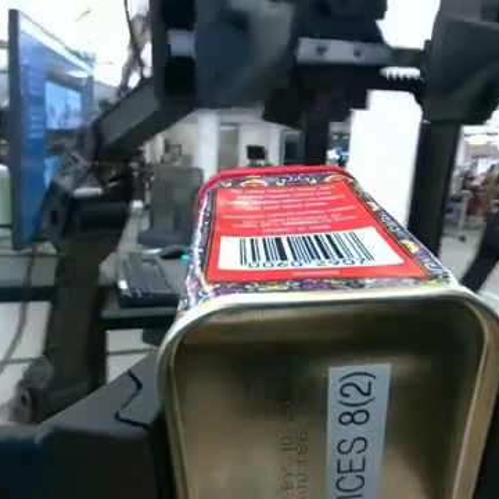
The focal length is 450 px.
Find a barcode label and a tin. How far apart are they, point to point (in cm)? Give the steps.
Barcode label: pixel (352, 248), depth ≈ 7.3 cm
Tin: pixel (330, 362), depth ≈ 6.1 cm
Gap in the image plane ≈ 1.6 cm
Depth gap = 7.3 − 6.1 = 1.2 cm
Total distance = √(gap in the image plane² + depth gap²) = √(1.6² + 1.2²) = 2.0 cm
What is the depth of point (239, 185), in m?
0.110
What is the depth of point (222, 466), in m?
0.065
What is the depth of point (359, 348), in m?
0.060
